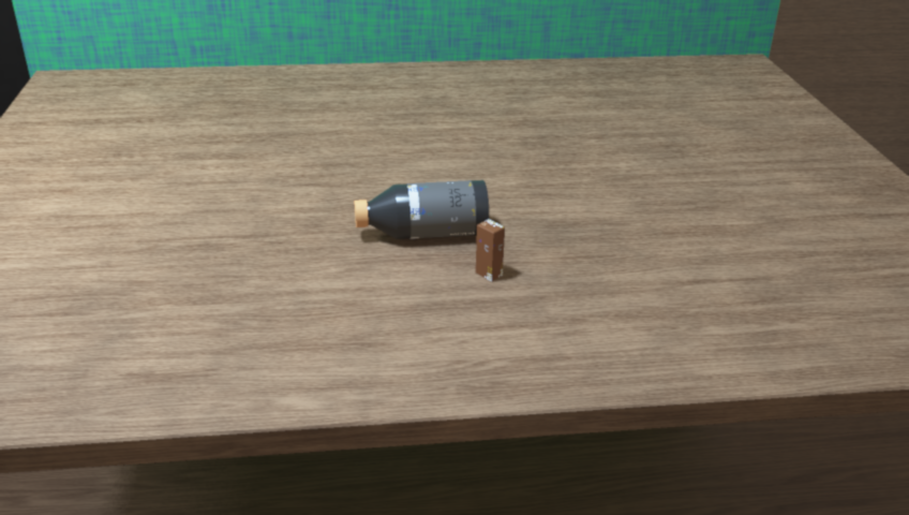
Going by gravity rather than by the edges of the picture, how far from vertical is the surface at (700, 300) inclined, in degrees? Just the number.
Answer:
90
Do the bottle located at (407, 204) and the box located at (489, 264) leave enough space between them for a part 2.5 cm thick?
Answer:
Yes.
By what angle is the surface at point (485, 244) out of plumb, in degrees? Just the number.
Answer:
0
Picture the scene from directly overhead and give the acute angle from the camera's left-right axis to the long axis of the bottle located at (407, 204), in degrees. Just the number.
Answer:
8
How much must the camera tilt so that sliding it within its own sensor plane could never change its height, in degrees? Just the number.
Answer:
58
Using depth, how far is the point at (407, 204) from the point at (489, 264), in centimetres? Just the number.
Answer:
11.6
